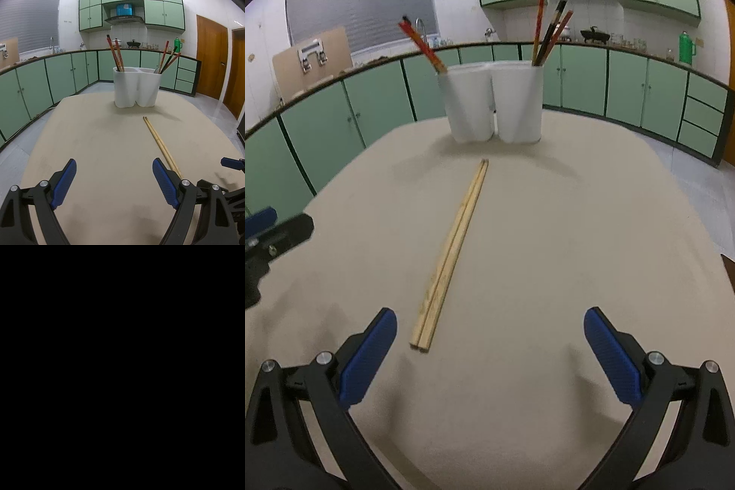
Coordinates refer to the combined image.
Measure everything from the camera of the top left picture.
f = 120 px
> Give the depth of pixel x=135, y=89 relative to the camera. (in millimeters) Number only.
341
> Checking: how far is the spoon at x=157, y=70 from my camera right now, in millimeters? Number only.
347
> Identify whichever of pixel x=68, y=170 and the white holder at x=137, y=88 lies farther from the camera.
white holder at x=137, y=88
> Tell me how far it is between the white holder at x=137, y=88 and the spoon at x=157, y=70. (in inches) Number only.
4.0
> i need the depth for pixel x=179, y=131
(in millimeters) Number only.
284
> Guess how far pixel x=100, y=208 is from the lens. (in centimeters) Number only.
13.1
